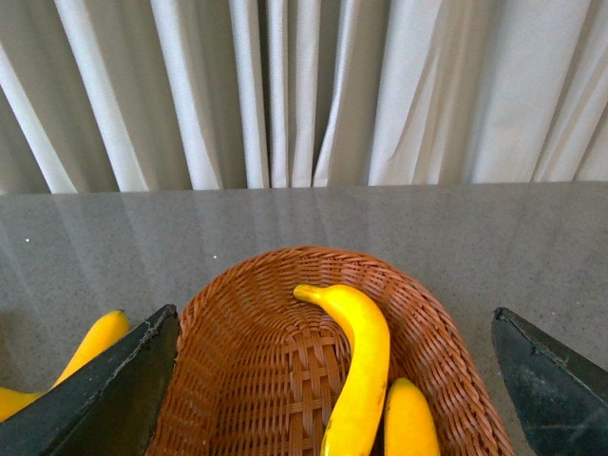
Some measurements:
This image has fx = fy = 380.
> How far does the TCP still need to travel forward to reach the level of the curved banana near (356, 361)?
13.3cm
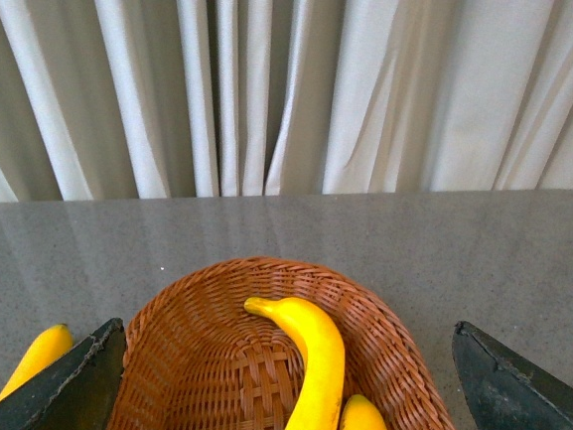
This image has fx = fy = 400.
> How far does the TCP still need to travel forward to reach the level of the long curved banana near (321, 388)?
12.1cm
